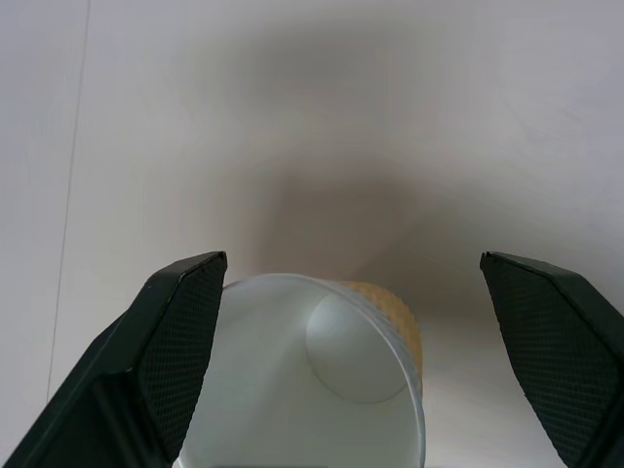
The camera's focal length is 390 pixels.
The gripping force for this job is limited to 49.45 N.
Of the spot at x=210, y=331 and the spot at x=357, y=255, which is a longer way from the camera? Reply in plain English.
That's the spot at x=357, y=255.
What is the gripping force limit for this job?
49.45 N
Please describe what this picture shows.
The picture shows an open white cup-like container lying on its side on a pale surface between two dark gripper fingers, with a tan object partly visible behind it.
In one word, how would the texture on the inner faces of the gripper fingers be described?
Ridged
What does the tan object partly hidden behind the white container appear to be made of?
It appears to be made of cork or a similar speckled material.
